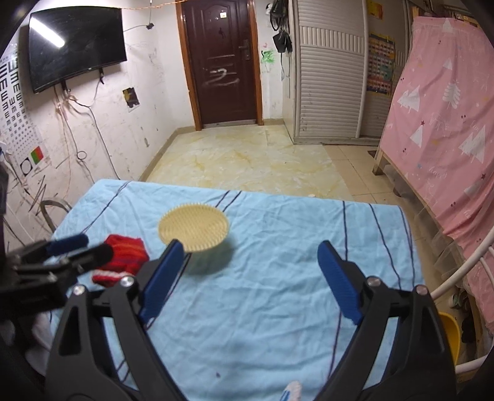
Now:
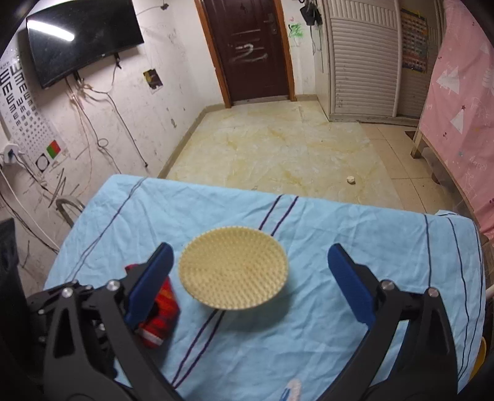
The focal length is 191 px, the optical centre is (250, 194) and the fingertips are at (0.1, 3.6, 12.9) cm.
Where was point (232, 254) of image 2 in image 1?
[193, 220]
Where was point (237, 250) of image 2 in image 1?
[196, 218]
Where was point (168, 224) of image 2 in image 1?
[149, 210]
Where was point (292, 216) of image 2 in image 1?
[236, 202]
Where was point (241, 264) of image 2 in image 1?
[200, 227]
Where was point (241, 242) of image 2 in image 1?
[200, 213]
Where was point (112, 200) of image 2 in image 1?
[101, 197]
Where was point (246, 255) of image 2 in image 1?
[203, 221]
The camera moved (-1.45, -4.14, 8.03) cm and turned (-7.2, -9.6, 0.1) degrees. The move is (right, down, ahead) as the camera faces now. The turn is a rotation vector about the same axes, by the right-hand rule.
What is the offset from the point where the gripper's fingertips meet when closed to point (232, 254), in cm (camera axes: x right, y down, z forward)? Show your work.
Same point in image 1: (193, 220)
Lens distortion: small
Corrected for the turn = (193, 220) rotated by (7.2, 9.6, -0.1) degrees = (227, 195)
Disparity in y = 195 − 254 = -59 px
Pixels from centre = 195 − 194 = 1 px
Depth = (focal length × move down − pixels from centre × move ahead) ÷ disparity = (191 × (-4.14) − 1 × 8.03) ÷ (-59) = (-790.74 − 8.03) ÷ (-59) = -798.77 ÷ (-59) = 13.5 cm
Right of the camera ≈ -1.3 cm
Down from the camera ≈ 4.4 cm
Offset = (right, down, depth) − fingertips = (-1.3, 4.4, 13.5) − (0.1, 3.6, 12.9) = (-1.4, 0.8, 0.6) cm
Between the fingers? yes
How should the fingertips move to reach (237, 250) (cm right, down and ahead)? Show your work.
Same point in image 1: (196, 218)
Lens distortion: small
Corrected for the turn = (196, 218) rotated by (7.2, 9.6, -0.1) degrees = (230, 194)
Disparity in y = 194 − 250 = -56 px
Pixels from centre = 194 − 194 = 0 px
Depth = (focal length × move down − pixels from centre × move ahead) ÷ disparity = (191 × (-4.14) − 0 × 8.03) ÷ (-56) = (-790.74 − 0) ÷ (-56) = -790.74 ÷ (-56) = 14.1 cm
Right of the camera ≈ -1.0 cm
Down from the camera ≈ 4.3 cm
Offset = (right, down, depth) − fingertips = (-1.0, 4.3, 14.1) − (0.1, 3.6, 12.9) = (-1.1, 0.7, 1.2) cm
Between the fingers? maybe
